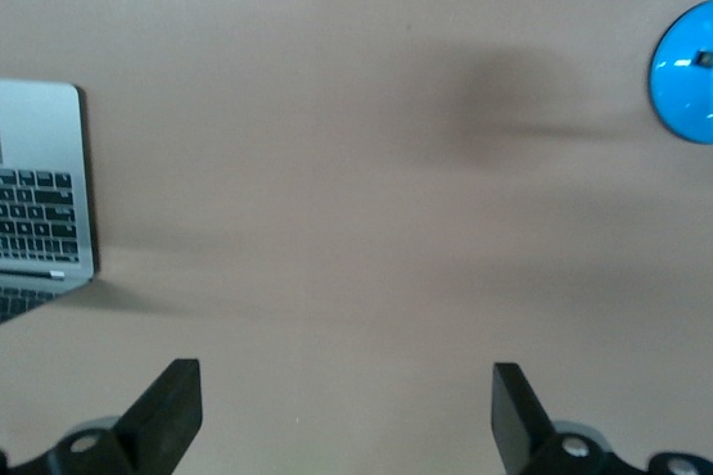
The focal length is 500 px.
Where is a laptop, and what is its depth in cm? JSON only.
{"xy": [34, 254], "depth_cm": 53.7}
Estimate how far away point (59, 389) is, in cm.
58.6
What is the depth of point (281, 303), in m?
0.553
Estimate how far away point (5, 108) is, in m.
0.498
